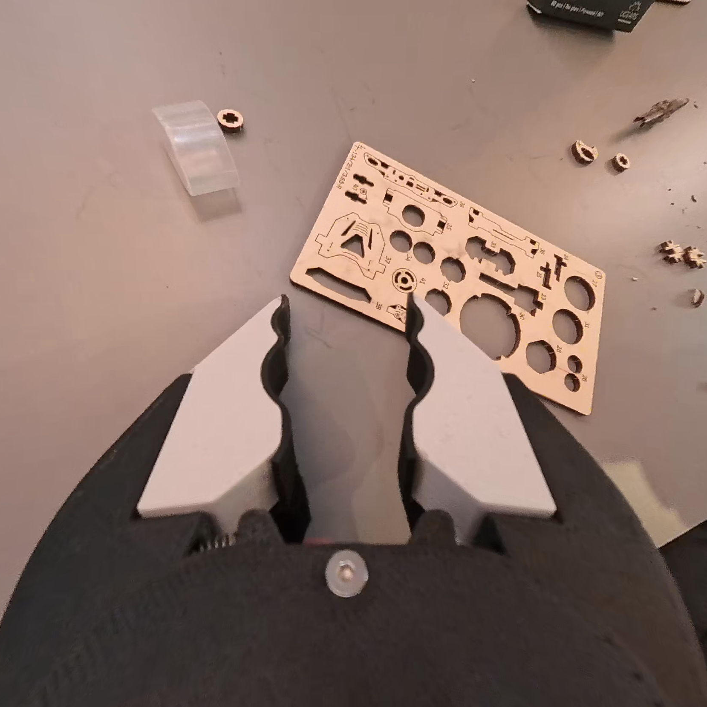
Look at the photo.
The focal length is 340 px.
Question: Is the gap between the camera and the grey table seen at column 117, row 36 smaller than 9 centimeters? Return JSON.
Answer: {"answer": false}

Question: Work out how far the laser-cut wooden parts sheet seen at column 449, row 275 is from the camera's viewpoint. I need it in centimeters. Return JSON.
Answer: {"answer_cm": 18.0}

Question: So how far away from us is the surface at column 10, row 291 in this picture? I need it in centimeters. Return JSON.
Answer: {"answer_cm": 12.5}

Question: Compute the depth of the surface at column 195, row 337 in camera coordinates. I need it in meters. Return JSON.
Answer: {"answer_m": 0.139}

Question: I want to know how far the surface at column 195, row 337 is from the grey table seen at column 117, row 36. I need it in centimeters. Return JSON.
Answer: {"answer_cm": 15.8}

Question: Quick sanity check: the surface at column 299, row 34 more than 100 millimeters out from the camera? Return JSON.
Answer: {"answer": true}

